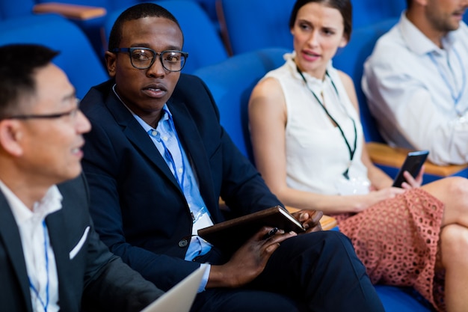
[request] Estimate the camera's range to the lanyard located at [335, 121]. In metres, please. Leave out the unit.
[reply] 2.95
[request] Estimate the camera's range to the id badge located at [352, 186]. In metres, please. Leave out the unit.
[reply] 2.94
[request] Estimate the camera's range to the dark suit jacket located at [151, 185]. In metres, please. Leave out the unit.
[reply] 2.33
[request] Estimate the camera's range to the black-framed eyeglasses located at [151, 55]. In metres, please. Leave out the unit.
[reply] 2.34
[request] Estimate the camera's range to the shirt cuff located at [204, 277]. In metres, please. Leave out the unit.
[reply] 2.33
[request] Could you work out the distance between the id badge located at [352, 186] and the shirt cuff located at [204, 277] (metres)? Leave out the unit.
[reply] 0.75
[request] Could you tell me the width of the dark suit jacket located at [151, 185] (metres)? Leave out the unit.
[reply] 0.46
